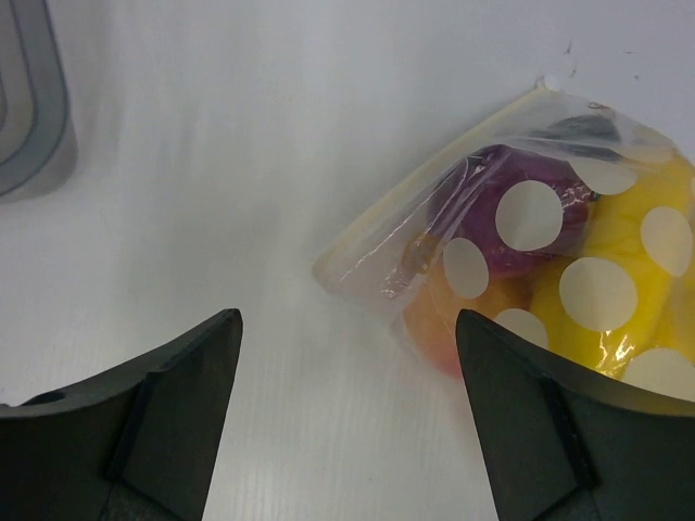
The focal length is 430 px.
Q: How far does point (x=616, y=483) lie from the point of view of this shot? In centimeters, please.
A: ~6.2 cm
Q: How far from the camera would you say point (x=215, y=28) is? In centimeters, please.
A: ~27.2 cm
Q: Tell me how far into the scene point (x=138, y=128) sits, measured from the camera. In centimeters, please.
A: ~25.6 cm
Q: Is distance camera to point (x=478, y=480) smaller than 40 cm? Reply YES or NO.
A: YES
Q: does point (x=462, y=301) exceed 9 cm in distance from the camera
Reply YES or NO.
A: YES
